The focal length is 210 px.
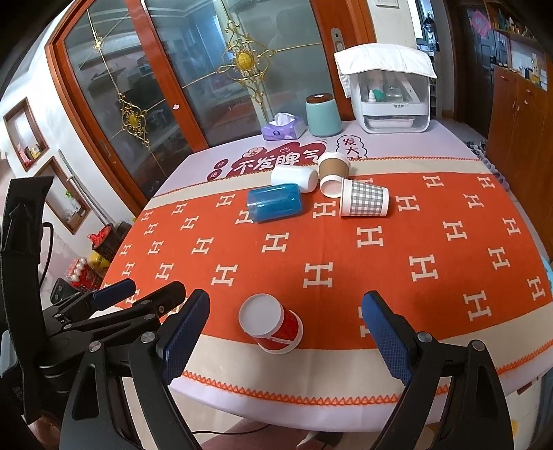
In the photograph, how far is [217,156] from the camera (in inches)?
31.87

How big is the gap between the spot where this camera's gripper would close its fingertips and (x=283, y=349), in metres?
0.18

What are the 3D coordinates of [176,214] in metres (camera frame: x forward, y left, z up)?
(0.595, 0.331, 0.068)

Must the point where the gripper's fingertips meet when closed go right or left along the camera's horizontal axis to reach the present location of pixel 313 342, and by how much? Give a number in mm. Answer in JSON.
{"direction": "right", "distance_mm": 40}

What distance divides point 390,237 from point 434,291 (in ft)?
0.42

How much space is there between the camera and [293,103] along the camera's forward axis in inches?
30.46

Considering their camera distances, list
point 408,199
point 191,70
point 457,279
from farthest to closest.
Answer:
point 191,70 → point 408,199 → point 457,279

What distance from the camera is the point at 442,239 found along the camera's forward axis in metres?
0.31

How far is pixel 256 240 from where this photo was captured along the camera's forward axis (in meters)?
0.43

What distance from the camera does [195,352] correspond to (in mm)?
300

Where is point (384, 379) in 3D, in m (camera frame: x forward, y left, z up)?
(0.211, -0.130, -0.186)

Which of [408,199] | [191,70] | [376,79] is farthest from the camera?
[191,70]

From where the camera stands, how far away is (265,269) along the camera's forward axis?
14.93 inches

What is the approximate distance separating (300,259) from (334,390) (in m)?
0.22

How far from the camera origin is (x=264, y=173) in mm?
599

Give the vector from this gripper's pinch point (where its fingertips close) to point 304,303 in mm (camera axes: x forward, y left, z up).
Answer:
(189, -30, -66)

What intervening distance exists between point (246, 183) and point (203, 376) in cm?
49.3

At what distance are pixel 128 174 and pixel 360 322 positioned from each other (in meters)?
1.54

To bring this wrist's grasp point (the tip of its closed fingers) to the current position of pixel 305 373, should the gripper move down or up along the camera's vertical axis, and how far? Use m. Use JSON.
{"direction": "down", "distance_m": 0.149}

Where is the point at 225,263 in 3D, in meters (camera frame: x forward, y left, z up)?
(0.416, 0.119, -0.052)

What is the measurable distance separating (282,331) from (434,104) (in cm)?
308.5

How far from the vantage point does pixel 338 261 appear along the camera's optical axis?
0.35 metres

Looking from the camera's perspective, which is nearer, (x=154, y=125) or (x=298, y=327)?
(x=298, y=327)

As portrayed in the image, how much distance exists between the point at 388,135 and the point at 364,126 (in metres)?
0.09

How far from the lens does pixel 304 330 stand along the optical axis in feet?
0.95

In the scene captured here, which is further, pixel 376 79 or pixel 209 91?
pixel 209 91

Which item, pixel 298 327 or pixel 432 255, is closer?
pixel 298 327
